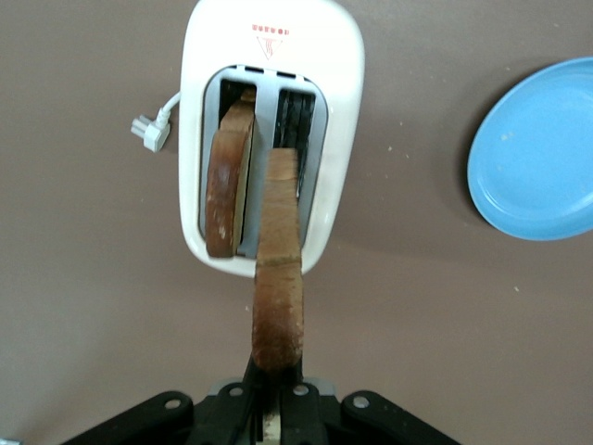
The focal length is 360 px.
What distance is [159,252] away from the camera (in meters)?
0.501

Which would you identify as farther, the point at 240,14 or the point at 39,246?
the point at 39,246

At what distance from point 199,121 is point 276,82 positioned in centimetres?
6.1

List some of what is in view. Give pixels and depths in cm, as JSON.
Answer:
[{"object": "slice", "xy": [278, 269], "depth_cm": 13.2}]

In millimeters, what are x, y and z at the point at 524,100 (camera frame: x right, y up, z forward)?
(235, 131, 371)

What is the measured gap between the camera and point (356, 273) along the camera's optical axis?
0.493m

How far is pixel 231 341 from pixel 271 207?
46.0 cm

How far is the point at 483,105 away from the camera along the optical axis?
387 mm

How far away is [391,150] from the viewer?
41.6 centimetres

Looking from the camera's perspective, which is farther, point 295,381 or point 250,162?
point 250,162

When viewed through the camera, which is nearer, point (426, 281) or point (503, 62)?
point (503, 62)

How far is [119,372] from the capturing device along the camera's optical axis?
0.616m

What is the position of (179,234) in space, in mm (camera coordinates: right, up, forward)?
(-163, -11, 486)

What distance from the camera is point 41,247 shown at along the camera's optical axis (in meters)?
0.512

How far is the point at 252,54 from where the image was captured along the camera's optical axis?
235 millimetres

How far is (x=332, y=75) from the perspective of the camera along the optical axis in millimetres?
238

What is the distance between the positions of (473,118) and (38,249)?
0.602 m

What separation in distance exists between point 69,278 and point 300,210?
0.433 meters
